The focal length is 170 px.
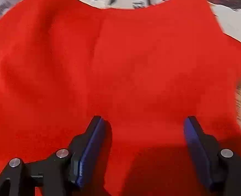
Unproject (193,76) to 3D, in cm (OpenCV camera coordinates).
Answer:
(5.4, -1.5, 11.6)

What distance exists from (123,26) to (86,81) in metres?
0.063

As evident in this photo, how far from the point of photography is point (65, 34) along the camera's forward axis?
0.145 metres

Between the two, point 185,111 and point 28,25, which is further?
point 28,25

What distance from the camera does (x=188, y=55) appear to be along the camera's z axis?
0.407ft

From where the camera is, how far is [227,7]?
0.681ft

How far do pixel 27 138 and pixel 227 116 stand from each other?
5.80 inches

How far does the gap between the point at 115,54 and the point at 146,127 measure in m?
0.063

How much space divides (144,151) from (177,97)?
44 mm

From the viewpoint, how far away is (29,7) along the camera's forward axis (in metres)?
0.145

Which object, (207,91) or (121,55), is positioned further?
(121,55)

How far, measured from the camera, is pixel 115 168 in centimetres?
10.7

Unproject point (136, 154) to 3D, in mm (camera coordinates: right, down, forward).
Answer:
(10, 38, 109)

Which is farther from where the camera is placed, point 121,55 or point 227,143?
point 121,55

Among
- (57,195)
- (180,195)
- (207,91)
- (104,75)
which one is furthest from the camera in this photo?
(104,75)

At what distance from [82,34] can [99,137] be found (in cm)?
9.5

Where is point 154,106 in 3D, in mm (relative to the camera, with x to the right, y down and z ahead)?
(23, 6, 116)

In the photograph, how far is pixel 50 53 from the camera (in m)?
0.138

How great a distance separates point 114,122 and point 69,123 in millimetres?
34

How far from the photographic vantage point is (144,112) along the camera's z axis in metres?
0.117

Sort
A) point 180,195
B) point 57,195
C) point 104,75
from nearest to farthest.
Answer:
point 57,195, point 180,195, point 104,75

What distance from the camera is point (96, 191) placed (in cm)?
10.1

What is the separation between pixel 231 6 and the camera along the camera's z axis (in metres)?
0.206
